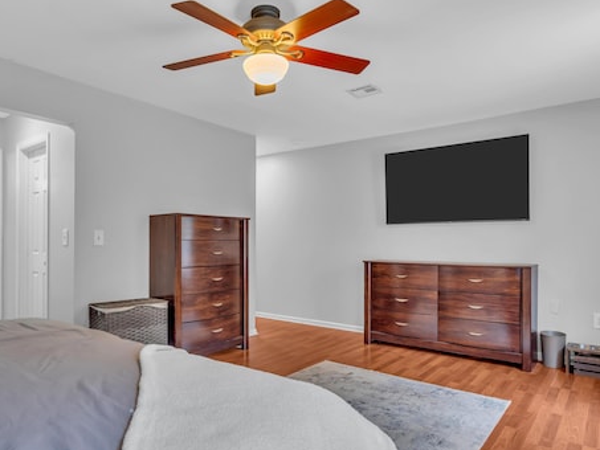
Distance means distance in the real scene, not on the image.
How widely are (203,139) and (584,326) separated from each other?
3771mm

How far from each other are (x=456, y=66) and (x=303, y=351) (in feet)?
8.80

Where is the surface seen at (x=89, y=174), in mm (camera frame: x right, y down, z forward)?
(-1613, -387, 3204)

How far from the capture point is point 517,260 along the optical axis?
13.5 ft

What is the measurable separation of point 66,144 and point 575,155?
13.7 ft

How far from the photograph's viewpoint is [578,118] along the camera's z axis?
385 cm

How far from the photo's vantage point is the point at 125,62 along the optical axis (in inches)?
111

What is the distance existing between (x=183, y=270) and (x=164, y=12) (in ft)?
6.42

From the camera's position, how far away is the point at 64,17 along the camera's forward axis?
2252mm

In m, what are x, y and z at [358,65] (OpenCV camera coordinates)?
(0.29, -0.80, 2.23)

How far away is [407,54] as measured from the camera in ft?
9.25

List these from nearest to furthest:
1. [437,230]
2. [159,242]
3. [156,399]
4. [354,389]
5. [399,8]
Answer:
[156,399]
[399,8]
[354,389]
[159,242]
[437,230]

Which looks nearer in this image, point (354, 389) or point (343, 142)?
point (354, 389)

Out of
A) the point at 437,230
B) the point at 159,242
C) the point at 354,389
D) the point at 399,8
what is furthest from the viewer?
the point at 437,230

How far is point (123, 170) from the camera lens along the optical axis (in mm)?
3449

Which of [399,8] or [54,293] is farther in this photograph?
[54,293]

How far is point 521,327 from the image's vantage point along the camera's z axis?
3.60 m

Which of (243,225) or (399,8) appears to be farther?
(243,225)

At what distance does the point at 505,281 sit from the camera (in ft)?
12.2

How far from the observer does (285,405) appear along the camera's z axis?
99 cm

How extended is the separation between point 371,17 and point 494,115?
233 cm

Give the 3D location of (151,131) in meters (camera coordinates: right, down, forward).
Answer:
(-1.29, -0.81, 3.69)

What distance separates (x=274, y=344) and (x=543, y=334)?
94.6 inches
